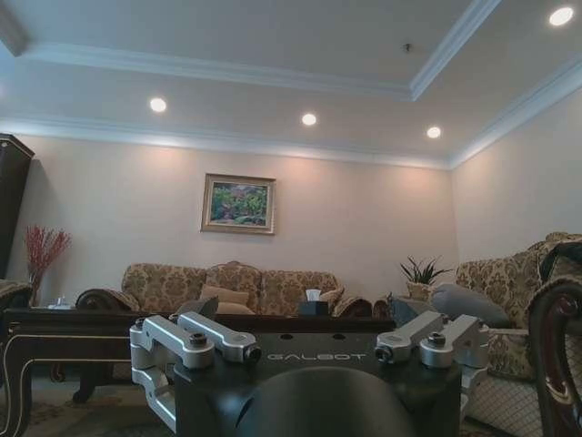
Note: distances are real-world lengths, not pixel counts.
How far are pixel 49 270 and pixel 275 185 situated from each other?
7.911ft

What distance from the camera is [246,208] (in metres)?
3.881

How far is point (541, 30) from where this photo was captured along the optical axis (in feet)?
8.309

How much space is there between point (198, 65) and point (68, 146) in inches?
70.15

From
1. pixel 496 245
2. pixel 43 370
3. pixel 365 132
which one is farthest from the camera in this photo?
pixel 365 132

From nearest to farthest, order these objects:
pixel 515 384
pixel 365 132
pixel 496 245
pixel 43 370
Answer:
1. pixel 515 384
2. pixel 43 370
3. pixel 496 245
4. pixel 365 132

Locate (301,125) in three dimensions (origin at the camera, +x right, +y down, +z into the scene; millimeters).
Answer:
(158, -1028, 3855)

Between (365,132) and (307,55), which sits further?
(365,132)

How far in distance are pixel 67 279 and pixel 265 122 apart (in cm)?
253.0

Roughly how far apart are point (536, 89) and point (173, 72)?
10.539 feet

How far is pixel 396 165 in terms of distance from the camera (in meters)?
4.337

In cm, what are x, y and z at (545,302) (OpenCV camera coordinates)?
(97.7, 31.3, 133.2)

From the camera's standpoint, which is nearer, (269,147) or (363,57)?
(363,57)

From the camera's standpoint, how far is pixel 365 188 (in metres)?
4.180

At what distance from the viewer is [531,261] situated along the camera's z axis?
2183 mm

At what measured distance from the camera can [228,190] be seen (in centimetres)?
390.0

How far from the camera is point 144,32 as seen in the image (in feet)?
9.103

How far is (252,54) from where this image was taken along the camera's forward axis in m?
2.990

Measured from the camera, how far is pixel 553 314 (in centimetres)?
129.6

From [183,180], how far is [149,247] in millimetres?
794

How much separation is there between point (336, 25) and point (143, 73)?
1682 mm

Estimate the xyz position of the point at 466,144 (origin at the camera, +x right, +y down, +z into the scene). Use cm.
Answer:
(210.6, -89.1, 415.9)

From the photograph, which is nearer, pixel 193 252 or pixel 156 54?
pixel 156 54
